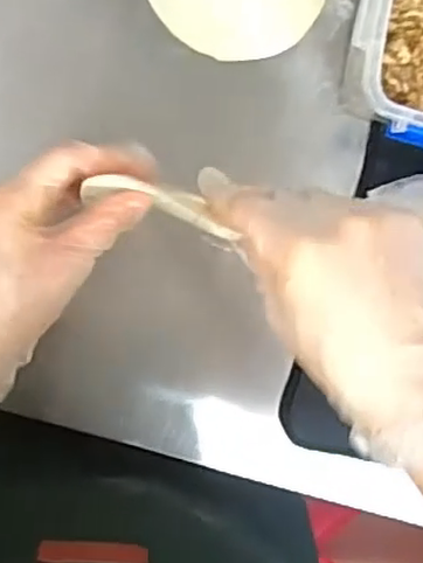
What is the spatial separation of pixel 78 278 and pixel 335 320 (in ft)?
0.477

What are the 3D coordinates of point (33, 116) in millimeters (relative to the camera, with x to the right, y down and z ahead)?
(-246, -229, 1000)

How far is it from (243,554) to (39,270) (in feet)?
0.871

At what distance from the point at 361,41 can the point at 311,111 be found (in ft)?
0.337

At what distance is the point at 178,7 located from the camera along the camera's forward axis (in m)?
0.538

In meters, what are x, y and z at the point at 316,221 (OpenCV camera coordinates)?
(0.044, -0.026, 0.319)

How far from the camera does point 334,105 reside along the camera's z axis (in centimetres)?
57.7

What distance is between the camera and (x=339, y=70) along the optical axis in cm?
56.7

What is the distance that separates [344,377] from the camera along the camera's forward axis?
12.85 inches

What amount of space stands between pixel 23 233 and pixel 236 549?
28.0cm

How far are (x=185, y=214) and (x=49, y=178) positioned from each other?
7.7cm

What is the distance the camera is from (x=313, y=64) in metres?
0.579

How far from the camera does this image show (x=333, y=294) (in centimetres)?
31.9

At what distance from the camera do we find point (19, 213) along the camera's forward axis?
0.373m

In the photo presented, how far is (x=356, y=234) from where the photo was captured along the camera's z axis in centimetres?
31.9

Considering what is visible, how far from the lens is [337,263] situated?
1.040 feet

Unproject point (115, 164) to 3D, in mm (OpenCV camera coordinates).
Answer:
(-52, -63, 393)
